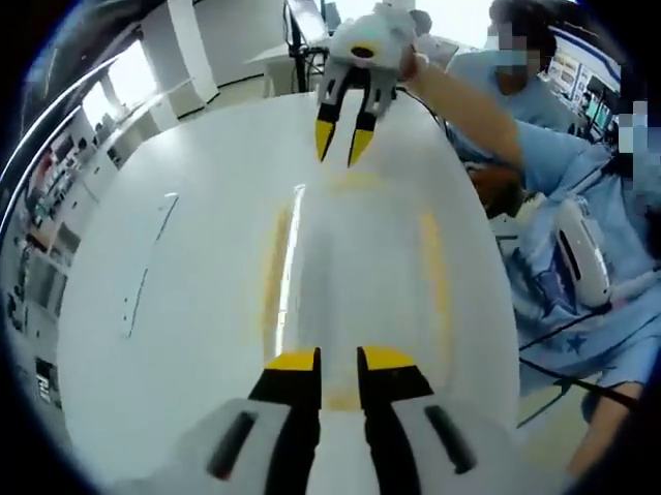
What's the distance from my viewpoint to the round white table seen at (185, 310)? 24.6cm
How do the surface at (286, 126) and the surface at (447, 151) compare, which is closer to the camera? The surface at (447, 151)
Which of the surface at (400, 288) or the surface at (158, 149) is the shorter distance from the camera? The surface at (400, 288)
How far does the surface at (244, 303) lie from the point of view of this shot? 24.6cm
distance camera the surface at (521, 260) 28.6cm
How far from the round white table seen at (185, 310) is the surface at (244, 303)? 9.8cm
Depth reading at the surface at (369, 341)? 21.1cm
